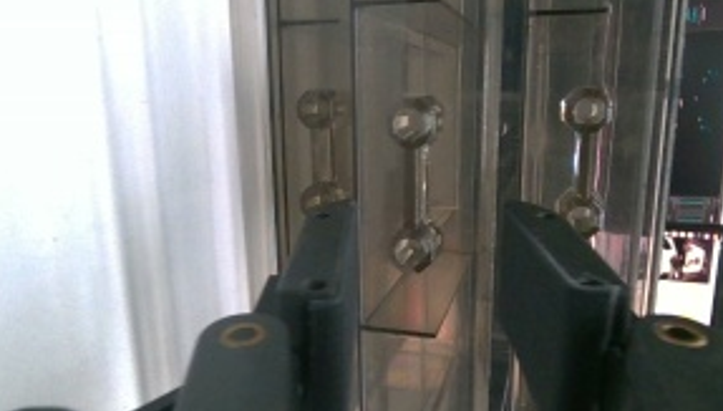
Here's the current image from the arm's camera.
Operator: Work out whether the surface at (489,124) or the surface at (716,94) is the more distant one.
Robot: surface at (716,94)
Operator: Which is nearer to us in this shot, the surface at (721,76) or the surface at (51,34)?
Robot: surface at (51,34)
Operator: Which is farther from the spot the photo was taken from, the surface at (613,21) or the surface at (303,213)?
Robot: surface at (303,213)
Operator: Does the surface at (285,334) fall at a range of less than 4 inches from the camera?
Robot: Yes
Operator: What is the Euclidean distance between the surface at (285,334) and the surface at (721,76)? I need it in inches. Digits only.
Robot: 69.4
